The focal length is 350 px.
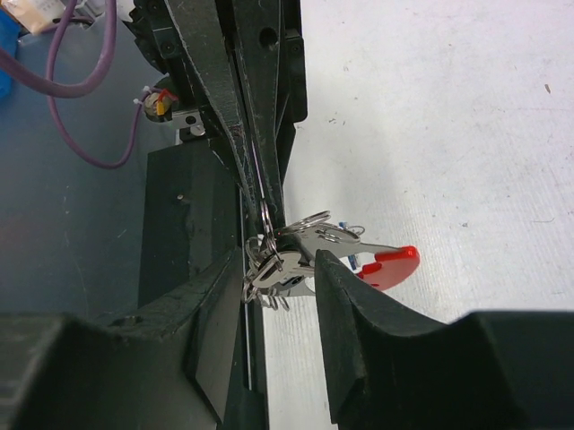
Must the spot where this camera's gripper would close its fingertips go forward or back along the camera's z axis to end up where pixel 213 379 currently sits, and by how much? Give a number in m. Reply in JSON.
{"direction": "back", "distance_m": 0.059}

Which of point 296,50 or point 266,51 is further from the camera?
point 296,50

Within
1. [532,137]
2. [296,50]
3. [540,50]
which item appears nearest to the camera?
[296,50]

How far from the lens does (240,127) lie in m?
0.15

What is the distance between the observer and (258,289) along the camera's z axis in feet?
0.57

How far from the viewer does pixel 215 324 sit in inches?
3.61

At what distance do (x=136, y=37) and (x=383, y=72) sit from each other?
0.30 metres

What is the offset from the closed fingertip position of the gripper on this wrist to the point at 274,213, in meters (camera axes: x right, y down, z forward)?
(-0.002, -0.019, 0.004)

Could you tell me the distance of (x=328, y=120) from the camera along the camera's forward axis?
1.475ft

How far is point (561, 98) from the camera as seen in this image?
376 mm

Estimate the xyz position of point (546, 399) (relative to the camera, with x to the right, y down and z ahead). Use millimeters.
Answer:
(22, 15, 29)

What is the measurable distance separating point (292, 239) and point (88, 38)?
0.73 metres

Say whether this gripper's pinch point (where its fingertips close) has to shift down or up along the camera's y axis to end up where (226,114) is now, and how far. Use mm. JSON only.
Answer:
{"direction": "up", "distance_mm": 61}

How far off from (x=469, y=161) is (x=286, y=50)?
0.28m

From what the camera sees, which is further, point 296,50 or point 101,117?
point 101,117

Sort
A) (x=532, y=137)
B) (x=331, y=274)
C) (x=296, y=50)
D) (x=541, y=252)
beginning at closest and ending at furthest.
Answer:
(x=331, y=274)
(x=296, y=50)
(x=541, y=252)
(x=532, y=137)

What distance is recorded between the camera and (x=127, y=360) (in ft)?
0.15

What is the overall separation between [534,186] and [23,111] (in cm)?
80.4

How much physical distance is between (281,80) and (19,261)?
525 mm

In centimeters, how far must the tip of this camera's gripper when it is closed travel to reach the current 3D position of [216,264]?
3.3

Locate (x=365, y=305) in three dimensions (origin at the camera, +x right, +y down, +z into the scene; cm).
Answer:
(2.0, 2.2, 8.6)

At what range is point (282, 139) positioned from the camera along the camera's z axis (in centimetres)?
19.6

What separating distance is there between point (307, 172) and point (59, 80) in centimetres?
52.9

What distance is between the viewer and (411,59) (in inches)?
17.65

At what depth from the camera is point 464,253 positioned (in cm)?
34.7

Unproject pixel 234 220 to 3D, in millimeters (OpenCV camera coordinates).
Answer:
(-62, 9, 436)

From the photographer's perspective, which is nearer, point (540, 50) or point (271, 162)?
point (271, 162)
